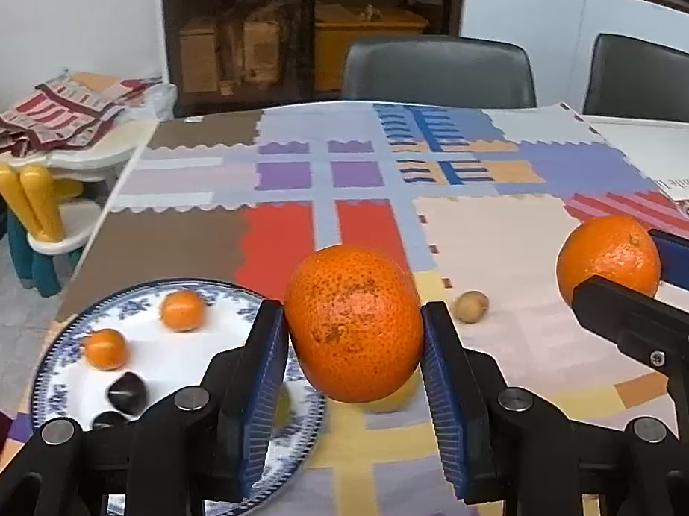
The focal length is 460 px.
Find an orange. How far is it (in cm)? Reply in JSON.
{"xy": [355, 324], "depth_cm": 10.4}
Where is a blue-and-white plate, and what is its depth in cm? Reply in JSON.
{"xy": [169, 359], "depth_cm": 30.9}
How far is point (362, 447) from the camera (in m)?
0.265
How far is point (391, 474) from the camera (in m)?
0.248
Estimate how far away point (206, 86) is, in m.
1.339
